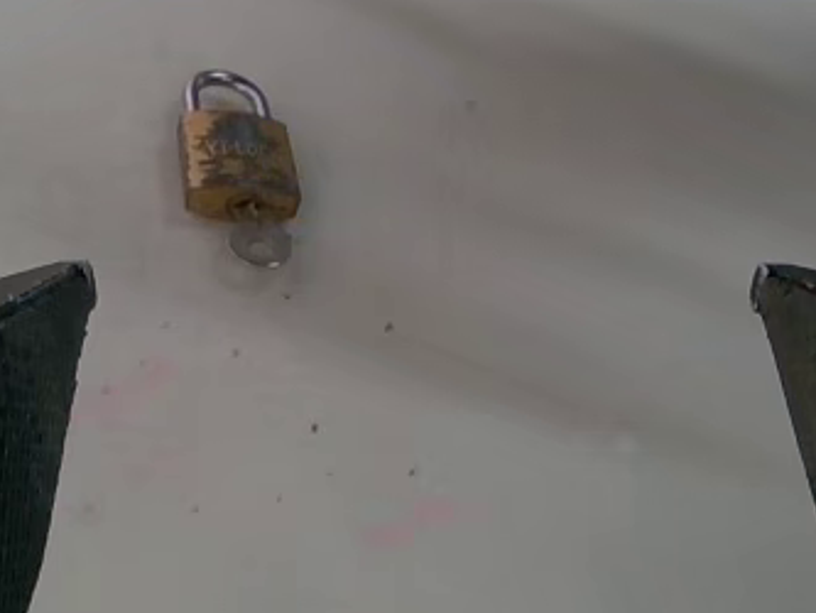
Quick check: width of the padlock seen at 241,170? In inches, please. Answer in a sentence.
The width across the padlock seen at 241,170 works out to 0.9 inches.
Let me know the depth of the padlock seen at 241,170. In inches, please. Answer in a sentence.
The distance between the lens and the padlock seen at 241,170 is 7.6 inches.
